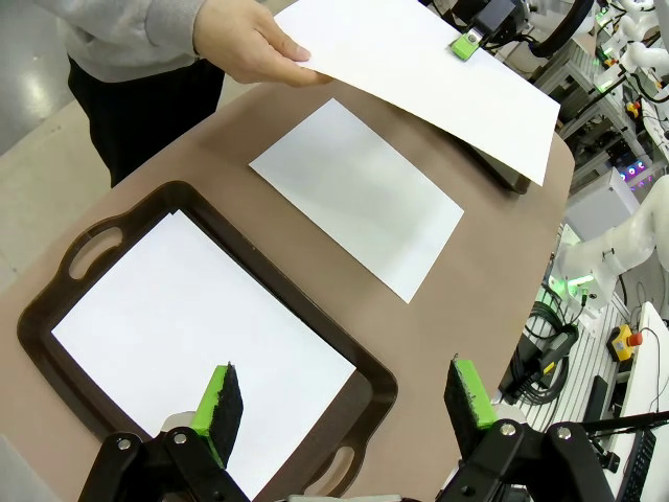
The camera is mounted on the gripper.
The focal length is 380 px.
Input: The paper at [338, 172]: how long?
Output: About 292 millimetres
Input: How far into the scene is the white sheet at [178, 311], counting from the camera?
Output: About 403 millimetres
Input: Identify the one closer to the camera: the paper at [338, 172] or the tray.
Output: The tray
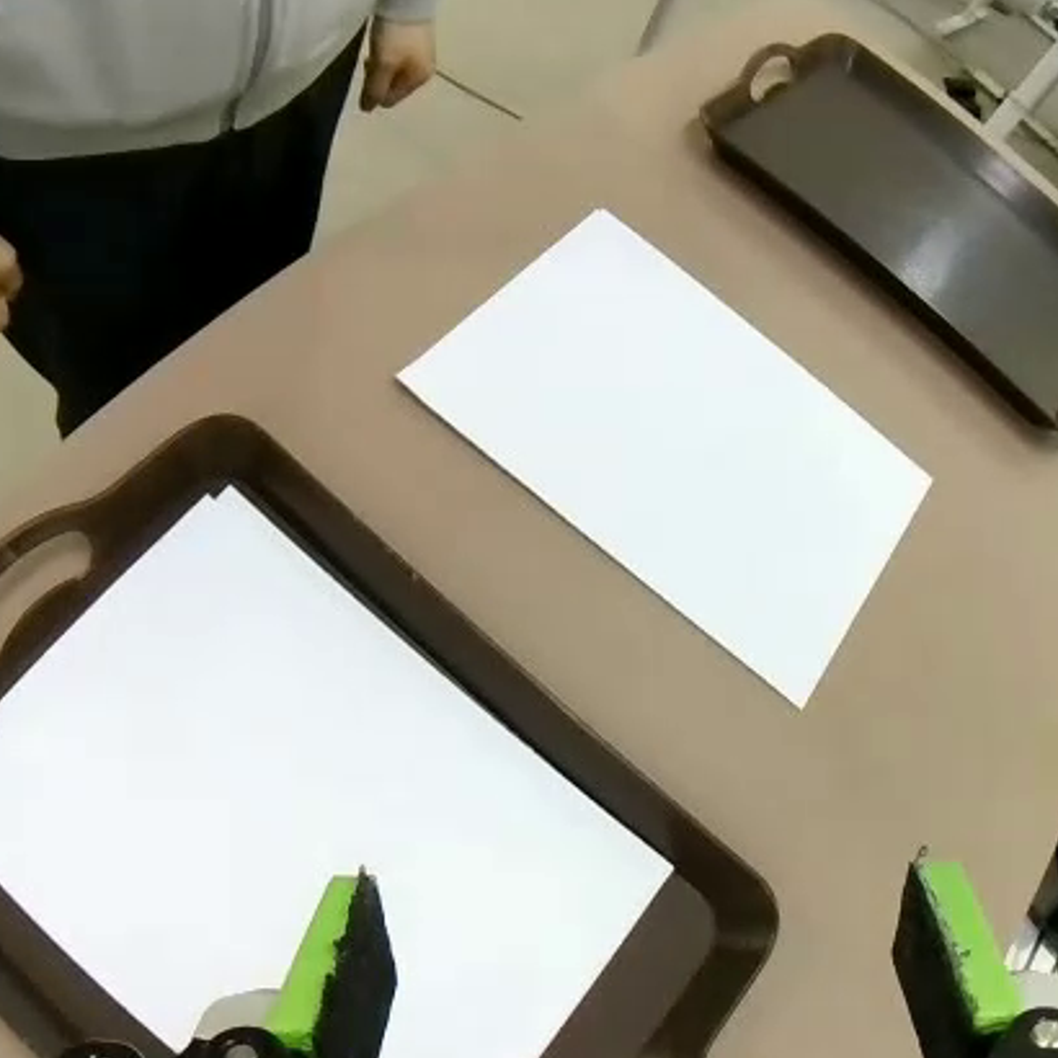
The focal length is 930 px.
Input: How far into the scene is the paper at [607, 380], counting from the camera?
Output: About 553 millimetres
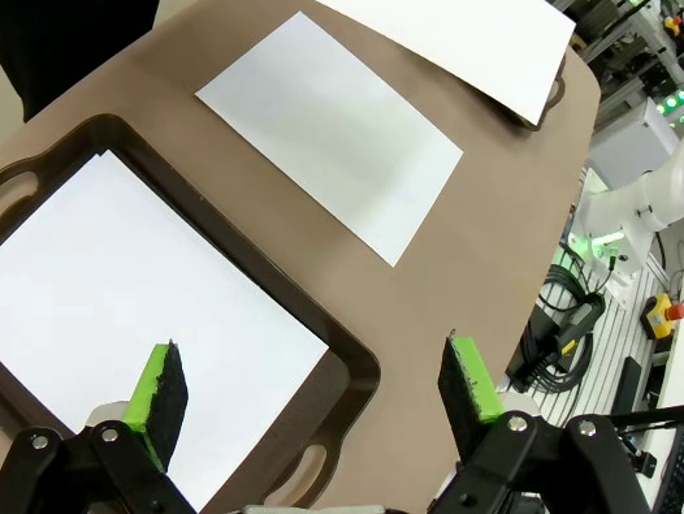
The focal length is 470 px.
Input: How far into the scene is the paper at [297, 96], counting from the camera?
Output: About 551 millimetres
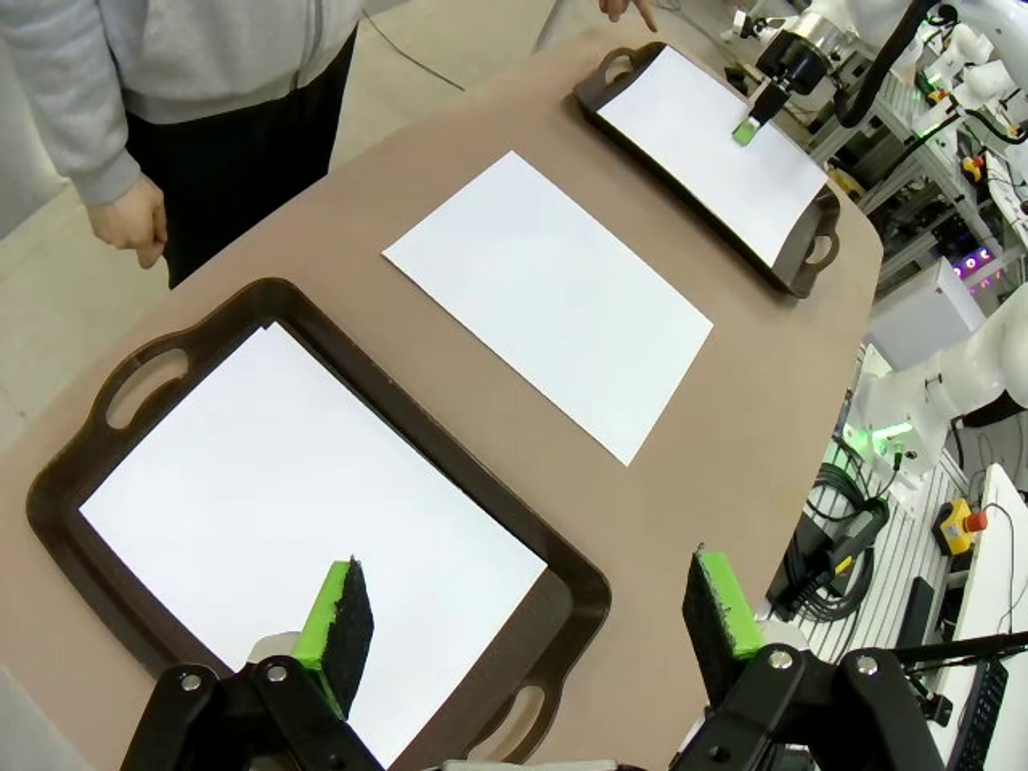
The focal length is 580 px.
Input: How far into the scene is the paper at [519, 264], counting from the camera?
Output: About 552 millimetres
